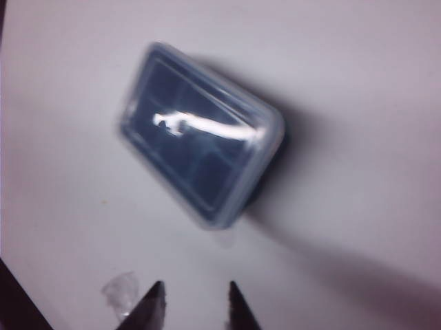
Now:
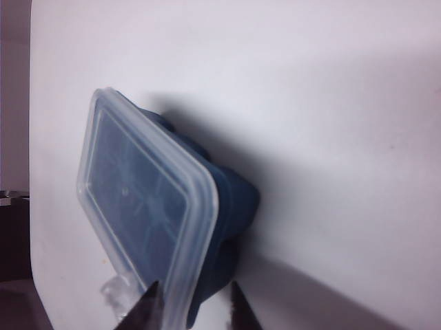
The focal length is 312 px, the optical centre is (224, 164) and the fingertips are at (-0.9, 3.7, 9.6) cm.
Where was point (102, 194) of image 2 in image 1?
[148, 128]
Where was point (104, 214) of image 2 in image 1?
[149, 144]
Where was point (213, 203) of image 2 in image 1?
[280, 134]
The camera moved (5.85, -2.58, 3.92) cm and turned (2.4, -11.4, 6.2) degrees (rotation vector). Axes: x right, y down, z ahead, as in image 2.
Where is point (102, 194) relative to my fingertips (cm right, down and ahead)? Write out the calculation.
In image 1: (148, 128)
Lens distortion: small
Corrected for the turn = (148, 128) rotated by (-2.4, 11.4, -6.2) degrees = (209, 147)
Disparity in x = 209 - 102 = 107 px
Pixels from centre = 209 - 224 = -15 px
Depth = (focal length * move right - pixels from centre * move ahead) / disparity = (312 * 5.85 - (-15) * 3.92) / 107 = (1825.2 - (-58.8)) / 107 = 1884 / 107 = 17.6 cm
Right of the camera = (x - centre x) * depth / focal length = (102 - 224) * 17.6 / 312 = -6.9 cm
Down from the camera = (y - centre y) * depth / focal length = (194 - 164) * 17.6 / 312 = 1.7 cm
From the fingertips = (right, down, depth) - fingertips = (-6.9, 1.7, 17.6) - (-0.9, 3.7, 9.6) = (-6.0, -2.0, 8.0) cm
Is that point where the fingertips would close? no
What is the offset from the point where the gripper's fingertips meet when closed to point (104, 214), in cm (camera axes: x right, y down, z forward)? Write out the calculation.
In image 1: (149, 144)
Lens distortion: small
Corrected for the turn = (149, 144) rotated by (-2.4, 11.4, -6.2) degrees = (211, 162)
Disparity in x = 211 - 104 = 107 px
Pixels from centre = 211 - 224 = -13 px
Depth = (focal length * move right - pixels from centre * move ahead) / disparity = (312 * 5.85 - (-13) * 3.92) / 107 = (1825.2 - (-50.96)) / 107 = 1876.16 / 107 = 17.5 cm
Right of the camera = (x - centre x) * depth / focal length = (104 - 224) * 17.5 / 312 = -6.7 cm
Down from the camera = (y - centre y) * depth / focal length = (214 - 164) * 17.5 / 312 = 2.8 cm
From the fingertips = (right, down, depth) - fingertips = (-6.7, 2.8, 17.5) - (-0.9, 3.7, 9.6) = (-5.8, -0.9, 7.9) cm
Is that point where the fingertips would close? no
